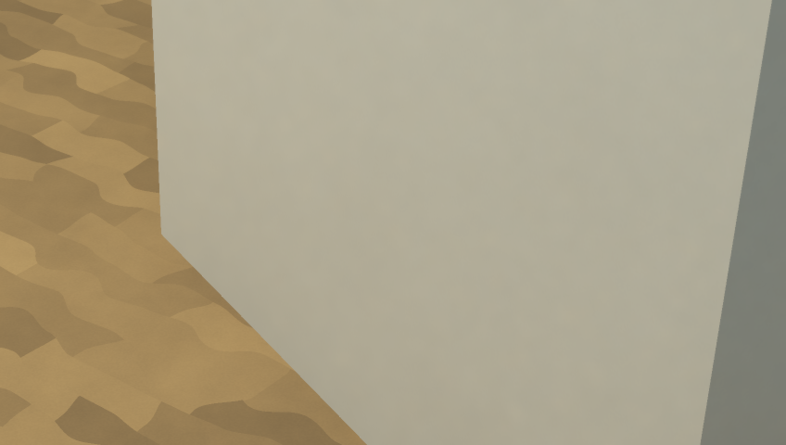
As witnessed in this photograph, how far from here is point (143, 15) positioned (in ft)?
2.748

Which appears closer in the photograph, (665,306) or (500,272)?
(665,306)

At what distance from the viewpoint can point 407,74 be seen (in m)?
0.455

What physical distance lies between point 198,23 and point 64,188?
0.462 feet

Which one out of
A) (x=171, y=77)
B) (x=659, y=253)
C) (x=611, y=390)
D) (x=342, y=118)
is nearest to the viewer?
(x=659, y=253)

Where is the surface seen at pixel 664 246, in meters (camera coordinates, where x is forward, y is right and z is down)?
(0.376, 0.062, 0.005)

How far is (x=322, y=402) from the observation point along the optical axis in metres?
0.554

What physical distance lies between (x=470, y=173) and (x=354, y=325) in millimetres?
100

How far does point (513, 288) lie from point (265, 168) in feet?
0.464

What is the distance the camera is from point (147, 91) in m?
0.760

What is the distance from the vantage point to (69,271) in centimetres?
62.1

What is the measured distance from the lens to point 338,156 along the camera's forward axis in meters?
0.502

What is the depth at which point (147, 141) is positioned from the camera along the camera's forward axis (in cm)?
71.6

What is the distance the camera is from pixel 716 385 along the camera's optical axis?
37.5cm

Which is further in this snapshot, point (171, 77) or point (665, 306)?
point (171, 77)

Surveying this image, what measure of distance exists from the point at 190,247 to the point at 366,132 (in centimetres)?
16.2

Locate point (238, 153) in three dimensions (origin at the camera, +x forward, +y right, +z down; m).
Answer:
(0.565, -0.054, -0.024)

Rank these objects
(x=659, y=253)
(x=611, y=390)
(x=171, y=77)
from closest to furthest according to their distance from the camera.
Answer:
1. (x=659, y=253)
2. (x=611, y=390)
3. (x=171, y=77)

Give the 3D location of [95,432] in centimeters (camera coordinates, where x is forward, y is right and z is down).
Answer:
(53.6, -9.8, 6.9)

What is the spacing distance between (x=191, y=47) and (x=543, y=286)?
206 millimetres

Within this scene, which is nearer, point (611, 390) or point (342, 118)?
point (611, 390)

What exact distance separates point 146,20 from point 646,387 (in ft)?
1.626

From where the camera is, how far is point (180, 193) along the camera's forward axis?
2.035ft
